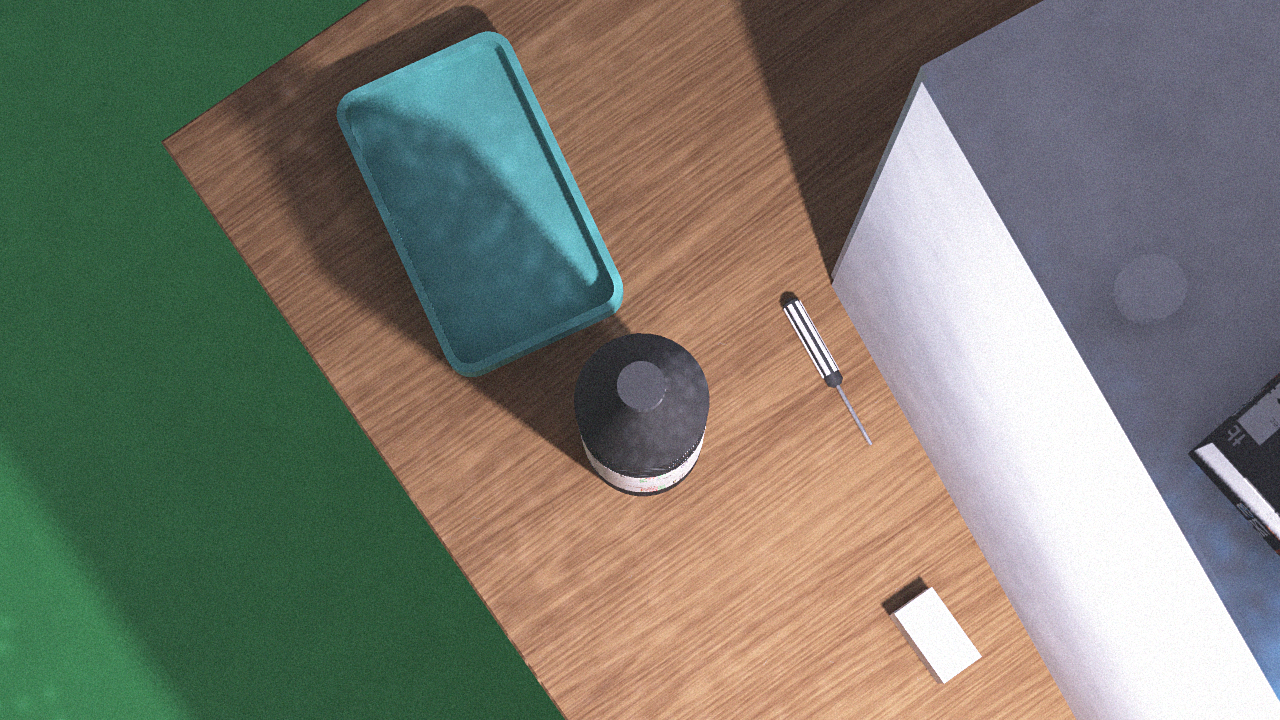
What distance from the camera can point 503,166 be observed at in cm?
184.0

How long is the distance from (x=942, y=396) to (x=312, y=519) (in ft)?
3.923

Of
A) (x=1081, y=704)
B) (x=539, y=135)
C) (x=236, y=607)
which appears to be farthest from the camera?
(x=236, y=607)

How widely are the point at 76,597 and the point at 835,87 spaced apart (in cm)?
120.4

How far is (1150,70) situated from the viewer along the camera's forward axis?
1220 millimetres

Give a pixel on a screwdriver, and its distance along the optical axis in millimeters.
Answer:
(818, 352), 1809 millimeters

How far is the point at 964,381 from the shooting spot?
152.2 centimetres

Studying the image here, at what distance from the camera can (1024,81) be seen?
4.000 feet

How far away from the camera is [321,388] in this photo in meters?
2.690

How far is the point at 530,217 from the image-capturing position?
1835mm

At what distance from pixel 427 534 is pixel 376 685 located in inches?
6.76

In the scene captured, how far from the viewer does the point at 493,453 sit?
181.4 centimetres

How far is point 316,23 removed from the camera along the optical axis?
2.746 metres

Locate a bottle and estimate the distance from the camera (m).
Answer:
(642,413), 1.524 m

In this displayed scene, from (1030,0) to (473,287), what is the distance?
1.560 feet

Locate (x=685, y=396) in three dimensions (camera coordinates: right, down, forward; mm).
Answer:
(29, 23, 1555)

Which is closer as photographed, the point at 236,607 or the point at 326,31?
the point at 326,31

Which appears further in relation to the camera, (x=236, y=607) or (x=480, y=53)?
(x=236, y=607)

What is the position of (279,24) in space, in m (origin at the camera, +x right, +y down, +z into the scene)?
(-0.404, -0.376, 2.746)
